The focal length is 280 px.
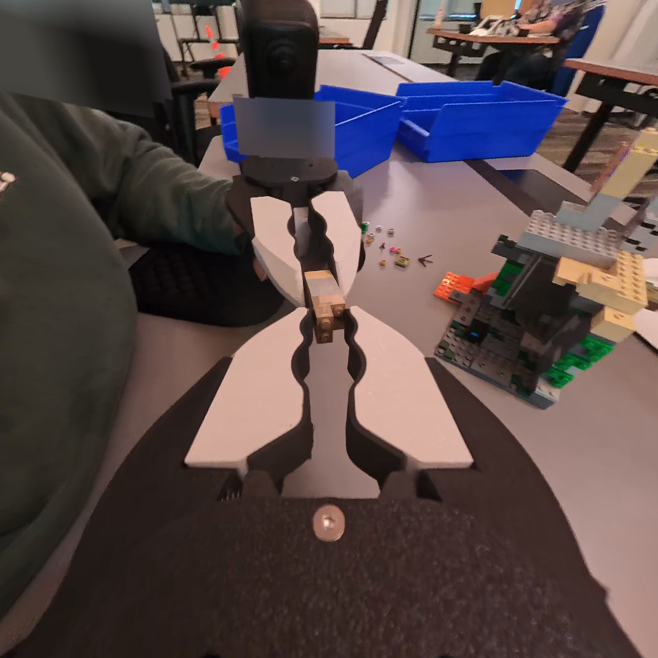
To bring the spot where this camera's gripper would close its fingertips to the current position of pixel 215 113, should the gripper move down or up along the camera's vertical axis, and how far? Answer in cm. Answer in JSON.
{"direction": "up", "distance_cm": 51.6}

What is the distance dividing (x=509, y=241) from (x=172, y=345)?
0.336 m

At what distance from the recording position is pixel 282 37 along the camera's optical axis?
0.506 feet

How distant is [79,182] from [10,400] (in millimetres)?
237

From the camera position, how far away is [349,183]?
0.210 m

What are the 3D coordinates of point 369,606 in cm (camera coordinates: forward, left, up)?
(4.0, -0.6, -4.1)

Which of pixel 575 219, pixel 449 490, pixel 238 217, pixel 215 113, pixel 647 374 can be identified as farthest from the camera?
pixel 215 113

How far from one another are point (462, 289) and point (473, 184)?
0.325 m

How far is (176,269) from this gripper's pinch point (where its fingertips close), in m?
0.245

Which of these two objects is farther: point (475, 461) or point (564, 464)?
point (564, 464)

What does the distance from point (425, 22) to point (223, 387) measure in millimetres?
6698

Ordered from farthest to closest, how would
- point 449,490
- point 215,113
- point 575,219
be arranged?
1. point 215,113
2. point 575,219
3. point 449,490

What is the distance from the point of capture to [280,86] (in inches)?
6.97

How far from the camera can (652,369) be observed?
258mm

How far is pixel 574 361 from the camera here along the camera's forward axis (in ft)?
0.669

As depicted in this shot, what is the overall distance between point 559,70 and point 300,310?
420.5 centimetres

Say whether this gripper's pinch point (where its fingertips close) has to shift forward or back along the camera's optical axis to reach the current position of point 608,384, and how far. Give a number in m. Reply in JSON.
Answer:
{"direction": "forward", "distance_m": 0.102}

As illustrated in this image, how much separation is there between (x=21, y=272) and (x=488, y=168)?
2.391 feet

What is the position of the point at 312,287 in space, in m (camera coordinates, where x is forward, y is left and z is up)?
(0.148, 0.009, 0.023)

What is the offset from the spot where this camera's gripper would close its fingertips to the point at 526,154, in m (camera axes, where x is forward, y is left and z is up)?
(0.485, -0.449, 0.389)

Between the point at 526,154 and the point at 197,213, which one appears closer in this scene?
the point at 197,213

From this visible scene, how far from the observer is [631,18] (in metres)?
3.164

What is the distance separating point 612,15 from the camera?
10.601ft

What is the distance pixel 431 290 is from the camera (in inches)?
12.78

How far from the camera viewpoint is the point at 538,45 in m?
2.539

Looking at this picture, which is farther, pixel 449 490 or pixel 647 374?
pixel 647 374

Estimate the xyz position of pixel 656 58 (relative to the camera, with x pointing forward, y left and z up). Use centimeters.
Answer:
(329.0, -390.7, 322.9)
